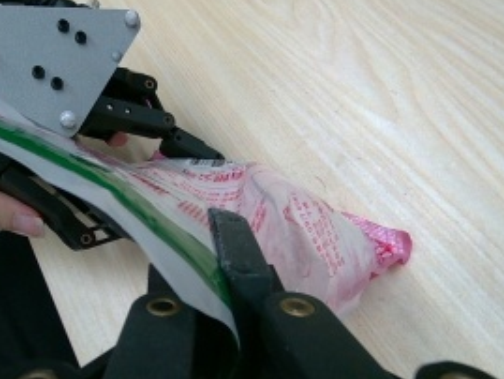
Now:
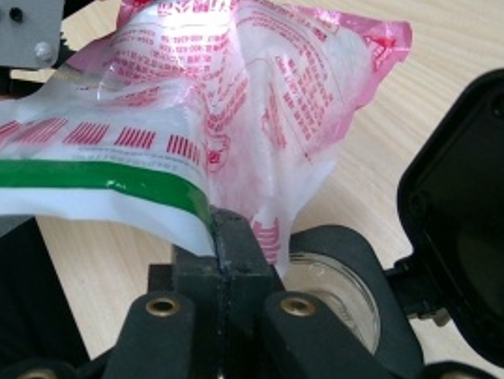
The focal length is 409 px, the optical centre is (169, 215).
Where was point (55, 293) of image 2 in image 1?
[57, 320]
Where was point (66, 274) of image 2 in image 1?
[76, 337]
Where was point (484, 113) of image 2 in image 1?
out of view
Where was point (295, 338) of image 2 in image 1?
on the gripper
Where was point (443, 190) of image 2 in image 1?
out of view
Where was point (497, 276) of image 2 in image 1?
out of view
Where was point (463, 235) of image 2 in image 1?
out of view
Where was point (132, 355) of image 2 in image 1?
on the gripper
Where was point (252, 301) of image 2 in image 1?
on the gripper
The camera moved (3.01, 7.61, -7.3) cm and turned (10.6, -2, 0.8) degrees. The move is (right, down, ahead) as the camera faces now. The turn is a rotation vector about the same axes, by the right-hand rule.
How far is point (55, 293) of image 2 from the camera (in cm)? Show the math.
Match in image 1: (57, 320)
Lens distortion: small
Corrected for the turn = (57, 320) rotated by (-10.6, 2, -0.8) degrees = (67, 406)
Parallax in y = 406 - 293 = 113 px
Pixels from centre = 406 - 215 = 191 px
Depth = (focal length * move down - pixels from centre * move ahead) / parallax = (409 * 7.61 - 191 * (-7.3)) / 113 = (3112.49 - (-1394.3)) / 113 = 4506.79 / 113 = 39.9 cm
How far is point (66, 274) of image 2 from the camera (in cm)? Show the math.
Match in image 1: (76, 337)
Lens distortion: small
Corrected for the turn = (76, 337) rotated by (-10.6, 2, -0.8) degrees = (87, 425)
Parallax in y = 425 - 274 = 151 px
Pixels from centre = 425 - 215 = 210 px
Depth = (focal length * move down - pixels from centre * move ahead) / parallax = (409 * 7.61 - 210 * (-7.3)) / 151 = (3112.49 - (-1533)) / 151 = 4645.49 / 151 = 30.8 cm
